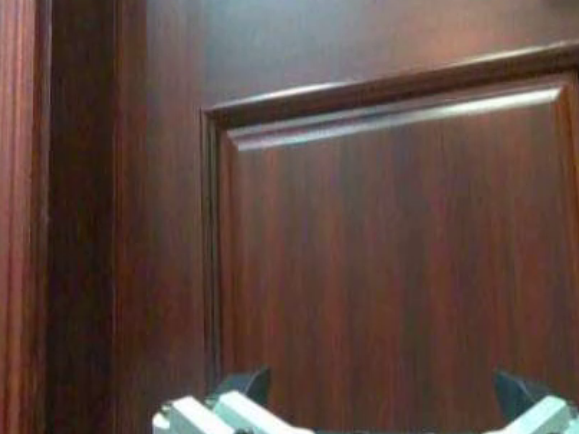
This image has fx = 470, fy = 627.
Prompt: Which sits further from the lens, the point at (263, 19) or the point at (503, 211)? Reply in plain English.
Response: Between the point at (503, 211) and the point at (263, 19), the greater distance from the camera belongs to the point at (263, 19).

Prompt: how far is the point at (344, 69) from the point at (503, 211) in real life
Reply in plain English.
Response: The straight-line distance between the point at (503, 211) and the point at (344, 69) is 22.0 cm.

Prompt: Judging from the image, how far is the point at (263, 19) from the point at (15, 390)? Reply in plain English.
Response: The straight-line distance between the point at (263, 19) and the point at (15, 390) is 39.8 cm.

